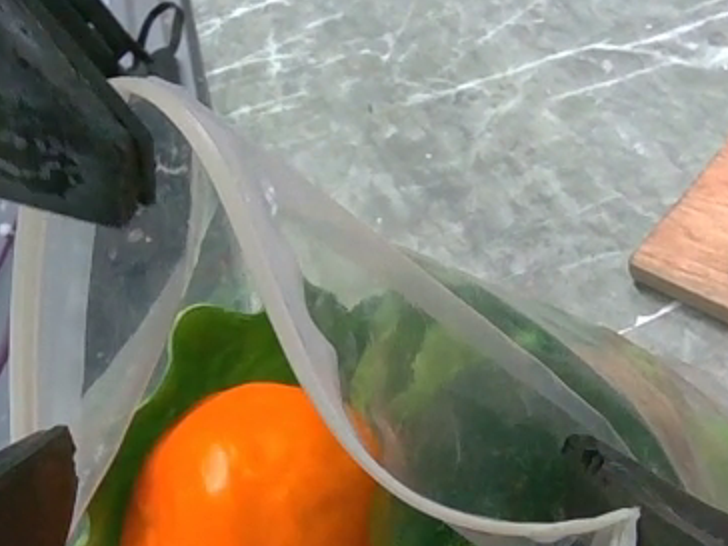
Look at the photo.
- Distance, point (245, 101) to the orange fruit at (253, 531)? Measure in m. Tell me briefly.
- They're about 0.425 m apart.
- depth from camera for the orange fruit at (253, 531)
Measure in m. Tell me briefly.
- I'd estimate 0.184 m.
- What depth would a depth sensor at the camera report for point (557, 211)? Measure in m. Tell me briefly.
- Close to 0.407 m.
- For this image, is point (665, 541) less than 0.042 m away from the camera? Reply YES or NO.
- NO
- How far does point (305, 365) lie from the point of view of this shot? Measure in m. Tell me briefly.
- 0.125 m or so.
